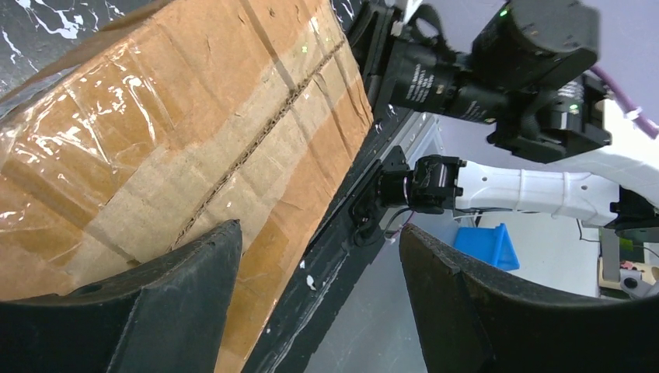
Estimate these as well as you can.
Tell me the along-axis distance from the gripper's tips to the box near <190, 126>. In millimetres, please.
20mm
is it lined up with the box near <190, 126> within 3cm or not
No
